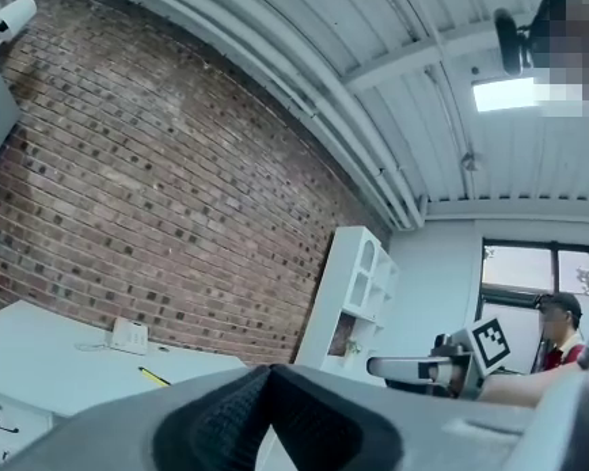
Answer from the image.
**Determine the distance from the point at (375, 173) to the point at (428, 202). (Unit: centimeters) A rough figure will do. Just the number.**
128

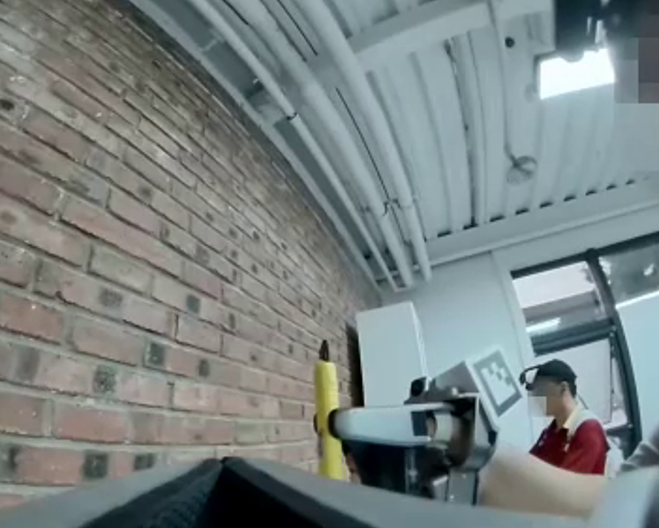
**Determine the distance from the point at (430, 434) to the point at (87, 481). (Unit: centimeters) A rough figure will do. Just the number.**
39

